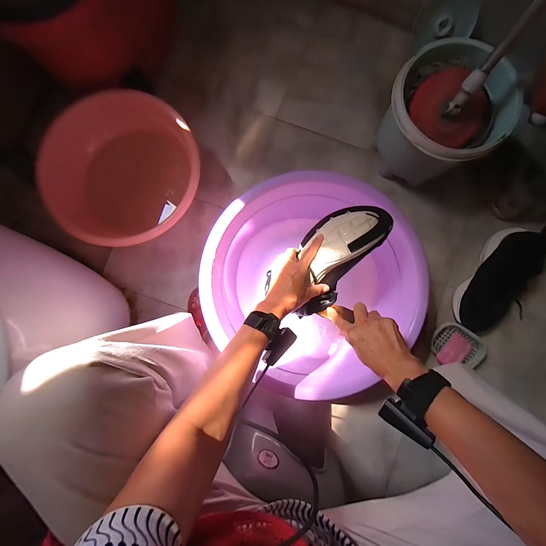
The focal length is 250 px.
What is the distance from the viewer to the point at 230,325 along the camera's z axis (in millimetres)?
516

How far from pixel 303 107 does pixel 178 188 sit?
422 millimetres

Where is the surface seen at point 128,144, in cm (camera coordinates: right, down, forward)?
(-36.6, -32.7, 62.4)

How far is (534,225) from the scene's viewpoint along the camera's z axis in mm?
647

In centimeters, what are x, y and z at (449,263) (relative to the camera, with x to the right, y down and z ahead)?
(47.8, -2.7, 66.6)

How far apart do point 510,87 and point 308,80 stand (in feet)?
1.538

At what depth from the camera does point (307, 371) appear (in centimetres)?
52.9

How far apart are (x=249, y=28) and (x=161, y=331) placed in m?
0.891

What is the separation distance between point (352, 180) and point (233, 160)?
36.0 centimetres

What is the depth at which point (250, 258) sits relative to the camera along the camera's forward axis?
619 millimetres

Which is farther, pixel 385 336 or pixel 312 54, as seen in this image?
pixel 312 54

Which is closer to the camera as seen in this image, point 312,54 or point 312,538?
point 312,538

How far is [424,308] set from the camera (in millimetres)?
485

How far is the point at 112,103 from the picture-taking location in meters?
0.576

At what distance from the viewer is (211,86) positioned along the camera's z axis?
702 millimetres

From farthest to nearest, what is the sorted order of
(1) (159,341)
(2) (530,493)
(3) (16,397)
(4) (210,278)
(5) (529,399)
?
1. (5) (529,399)
2. (4) (210,278)
3. (1) (159,341)
4. (2) (530,493)
5. (3) (16,397)

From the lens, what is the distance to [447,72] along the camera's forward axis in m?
0.500

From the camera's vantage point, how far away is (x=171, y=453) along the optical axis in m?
0.241

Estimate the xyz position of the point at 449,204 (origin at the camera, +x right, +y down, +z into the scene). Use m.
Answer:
(0.478, -0.186, 0.668)

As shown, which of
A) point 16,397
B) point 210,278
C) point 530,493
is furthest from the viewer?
point 210,278

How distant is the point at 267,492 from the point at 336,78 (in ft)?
3.384

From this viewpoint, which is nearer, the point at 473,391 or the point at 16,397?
the point at 16,397

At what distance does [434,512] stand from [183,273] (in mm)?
650
